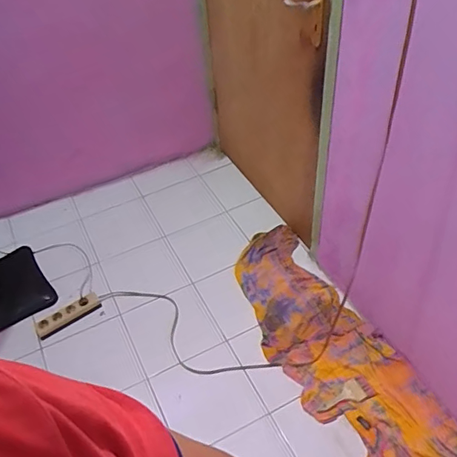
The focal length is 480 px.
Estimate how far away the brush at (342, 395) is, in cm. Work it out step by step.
Edges: (317, 409), (374, 393)
Physical size across the line of sight ~ 18.3 cm
Size in the image = sqrt((374 - 317)**2 + (409 - 393)**2) = 59 px
Distance = focal length * physical size / size in the image = 480 * 18.3 / 59 = 148.9 cm
